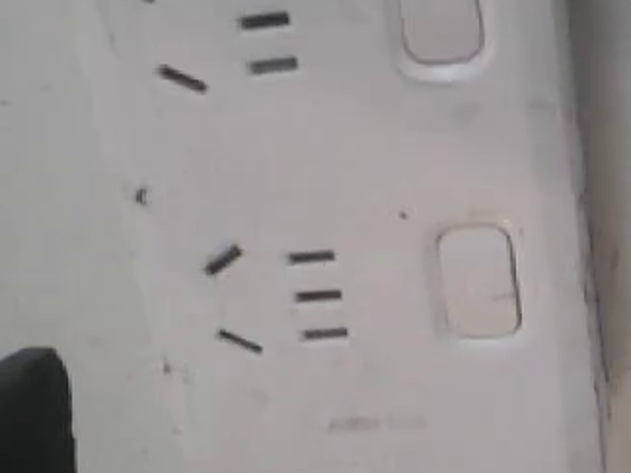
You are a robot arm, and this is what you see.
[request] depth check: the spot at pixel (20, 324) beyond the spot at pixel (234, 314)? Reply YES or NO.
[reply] YES
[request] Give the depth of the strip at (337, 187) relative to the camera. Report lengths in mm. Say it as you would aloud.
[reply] One hundred thirty-eight millimetres
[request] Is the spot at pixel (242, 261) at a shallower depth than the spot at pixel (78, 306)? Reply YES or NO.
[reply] YES
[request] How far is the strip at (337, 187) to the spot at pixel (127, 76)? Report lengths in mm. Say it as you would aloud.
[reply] Thirty-four millimetres
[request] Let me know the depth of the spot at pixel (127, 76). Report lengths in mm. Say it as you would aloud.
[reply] One hundred forty-one millimetres
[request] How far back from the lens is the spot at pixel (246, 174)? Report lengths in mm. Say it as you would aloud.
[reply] One hundred forty-one millimetres
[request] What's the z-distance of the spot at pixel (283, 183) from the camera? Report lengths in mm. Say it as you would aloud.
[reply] One hundred forty millimetres
